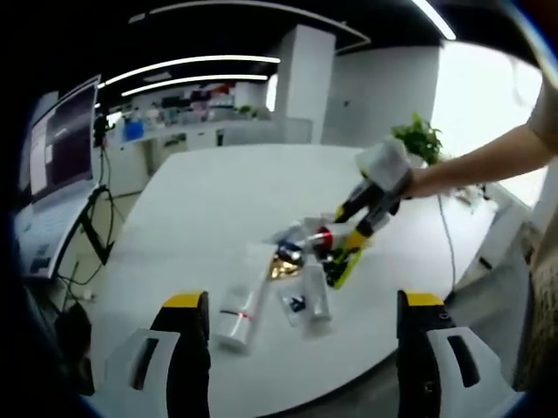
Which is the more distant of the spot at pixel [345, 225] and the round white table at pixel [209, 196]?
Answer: It's the round white table at pixel [209, 196].
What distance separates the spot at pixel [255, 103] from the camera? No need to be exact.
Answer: 4.3m, roughly.
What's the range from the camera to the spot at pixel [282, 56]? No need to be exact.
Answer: Maybe 2.1m.
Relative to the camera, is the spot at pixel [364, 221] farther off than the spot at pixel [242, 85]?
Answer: No.
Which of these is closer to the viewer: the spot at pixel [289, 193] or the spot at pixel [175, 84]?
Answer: It looks like the spot at pixel [289, 193] is nearer.
